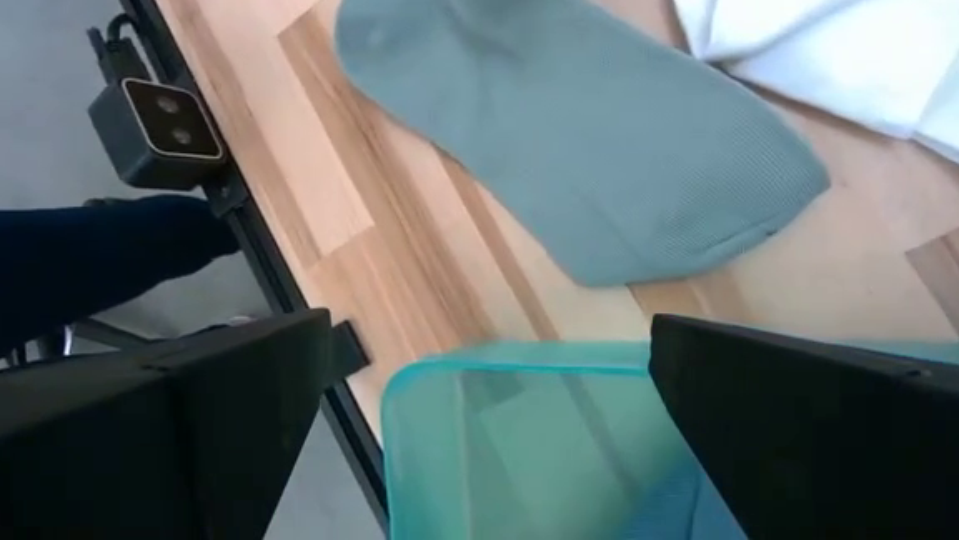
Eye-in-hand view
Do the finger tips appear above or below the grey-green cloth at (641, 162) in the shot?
below

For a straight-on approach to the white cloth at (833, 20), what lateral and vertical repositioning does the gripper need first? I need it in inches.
right 5 inches, up 2 inches

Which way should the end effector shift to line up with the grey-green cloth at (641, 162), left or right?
right

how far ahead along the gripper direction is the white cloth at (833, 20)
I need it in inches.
4 inches

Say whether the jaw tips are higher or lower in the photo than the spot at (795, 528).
higher

